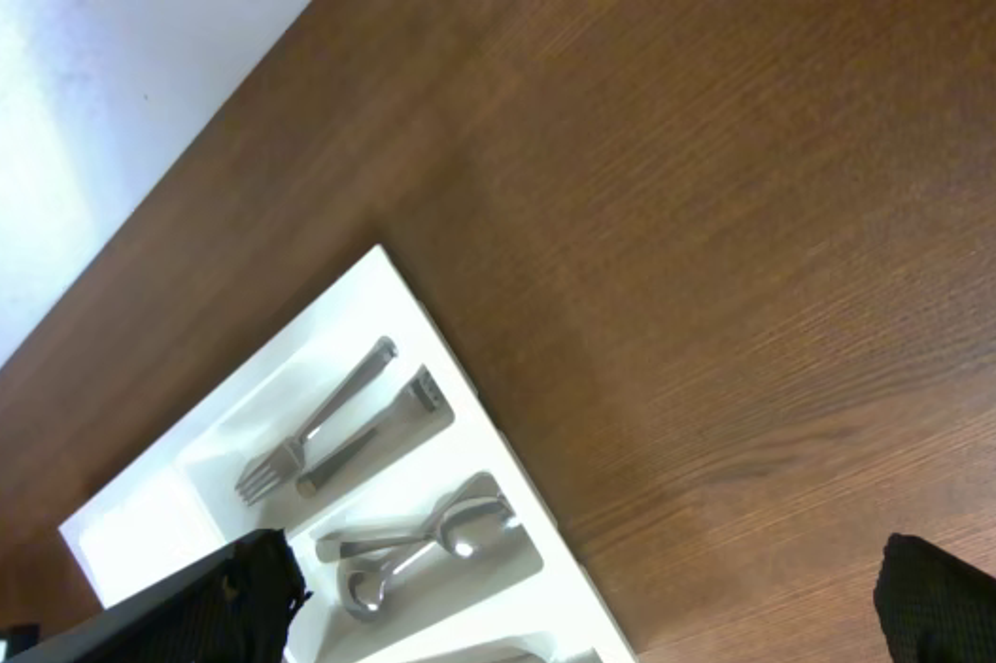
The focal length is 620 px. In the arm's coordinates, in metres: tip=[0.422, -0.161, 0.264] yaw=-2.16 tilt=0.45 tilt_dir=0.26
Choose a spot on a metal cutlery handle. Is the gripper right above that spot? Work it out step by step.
Metal cutlery handle: pixel (375, 359)
Spot straight below the gripper: (749, 340)
Error right in the image ≈ -0.253 m
Error up in the image ≈ -0.026 m
Image right, in the arm's axes = (cos(yaw), sin(yaw)) = (cos(-2.16), sin(-2.16)) = (-0.556, -0.831)
Image up, in the arm's axes = (-sin(yaw), cos(yaw)) = (0.831, -0.556)
Move = error right × image right + error up × image up = -0.253 × (-0.556, -0.831) + (-0.026) × (0.831, -0.556) = (0.119, 0.225) m
Target = tip + move = (0.422, -0.161) + (0.119, 0.225) = (0.541, 0.064) m
Distance to move = √(0.119² + 0.225²) = 0.255 m
Lined up (within 0.02 m)? 0.255 ≥ 0.02, so no
